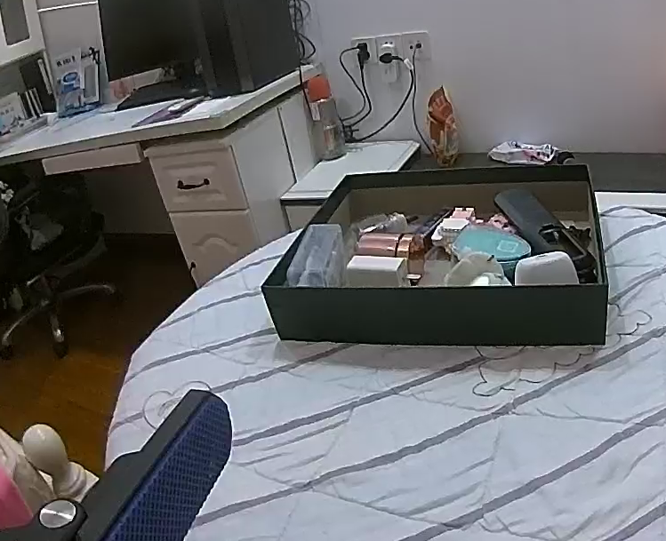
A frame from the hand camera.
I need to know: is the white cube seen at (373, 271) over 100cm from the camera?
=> no
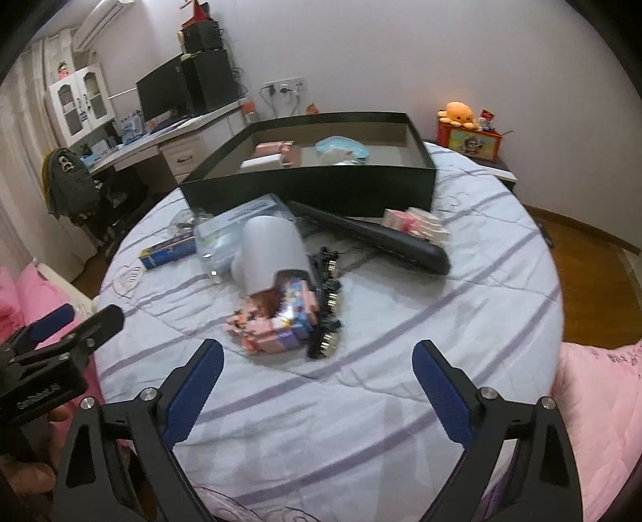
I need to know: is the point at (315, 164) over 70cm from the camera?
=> no
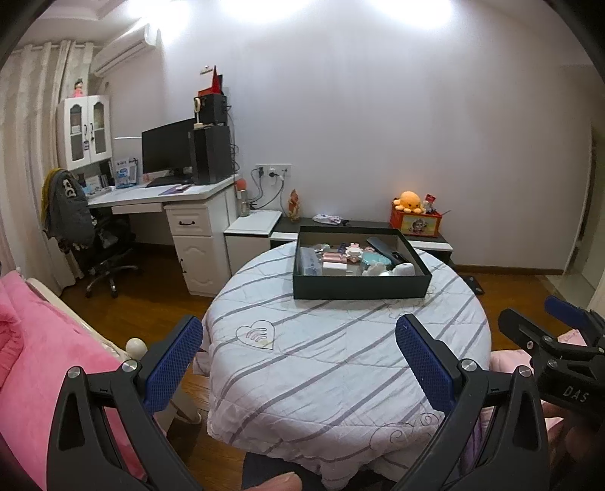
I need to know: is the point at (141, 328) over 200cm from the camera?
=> no
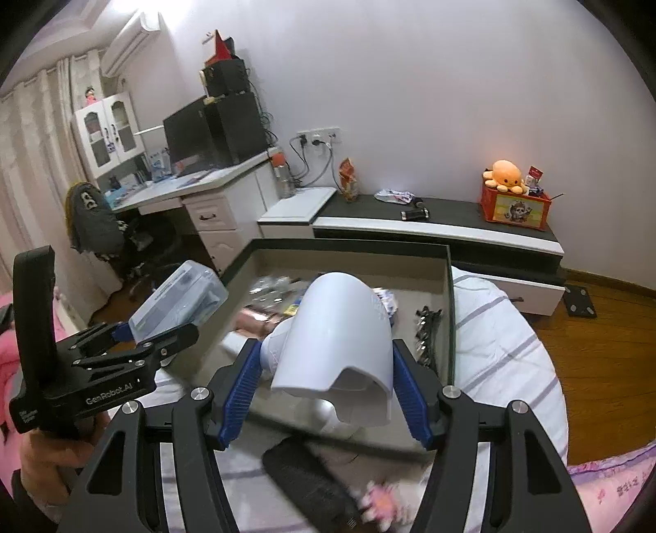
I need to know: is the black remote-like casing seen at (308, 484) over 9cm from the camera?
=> yes
